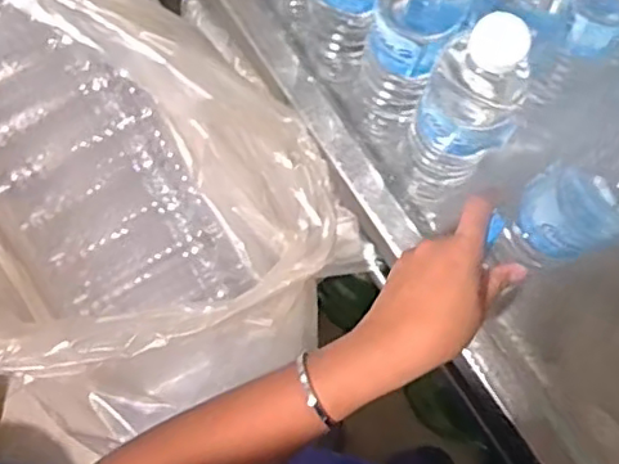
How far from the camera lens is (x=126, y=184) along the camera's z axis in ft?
3.059

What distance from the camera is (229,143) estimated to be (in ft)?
2.206

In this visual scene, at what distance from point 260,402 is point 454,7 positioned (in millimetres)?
276

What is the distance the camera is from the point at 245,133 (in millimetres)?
665

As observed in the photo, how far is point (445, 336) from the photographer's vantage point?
1.492 feet

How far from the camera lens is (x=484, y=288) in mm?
479

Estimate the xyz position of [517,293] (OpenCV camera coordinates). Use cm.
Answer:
(16.5, 5.0, 56.6)

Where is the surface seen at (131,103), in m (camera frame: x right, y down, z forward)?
(-0.210, -0.151, 0.873)

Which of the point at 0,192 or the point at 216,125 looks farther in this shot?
the point at 0,192

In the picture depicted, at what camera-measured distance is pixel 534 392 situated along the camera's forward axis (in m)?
0.549

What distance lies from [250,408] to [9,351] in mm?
283

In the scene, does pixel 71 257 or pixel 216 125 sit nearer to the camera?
pixel 216 125

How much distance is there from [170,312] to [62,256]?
33.7 cm

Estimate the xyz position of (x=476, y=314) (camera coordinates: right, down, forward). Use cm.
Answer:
(10.8, 5.4, 46.4)

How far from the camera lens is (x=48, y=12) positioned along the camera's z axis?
561mm

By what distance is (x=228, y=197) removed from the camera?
0.721m

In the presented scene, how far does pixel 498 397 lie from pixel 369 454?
0.779m

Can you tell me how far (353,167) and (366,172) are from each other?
11 millimetres

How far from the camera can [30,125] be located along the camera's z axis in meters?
0.850

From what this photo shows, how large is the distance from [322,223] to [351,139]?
77 mm
